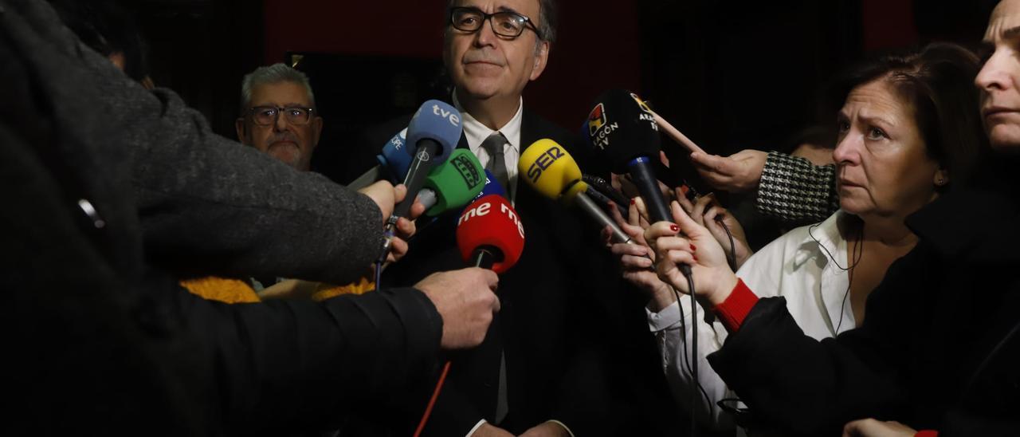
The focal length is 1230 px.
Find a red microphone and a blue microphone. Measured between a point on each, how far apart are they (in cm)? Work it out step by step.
Red microphone: pixel (491, 234), depth ≈ 154.0 cm
Blue microphone: pixel (423, 155), depth ≈ 158.7 cm
Gap across the image ≈ 13.3 cm
Depth gap = 158.7 - 154.0 = 4.7 cm
Distance = √(gap across the image² + depth gap²) = √(13.3² + 4.7²) = 14.1 cm
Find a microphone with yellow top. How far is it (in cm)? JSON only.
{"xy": [562, 181], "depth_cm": 178.9}
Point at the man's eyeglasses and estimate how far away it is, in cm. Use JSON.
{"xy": [495, 19], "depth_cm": 199.8}
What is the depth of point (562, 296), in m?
1.947
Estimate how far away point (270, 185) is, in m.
1.305
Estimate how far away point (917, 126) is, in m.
1.763
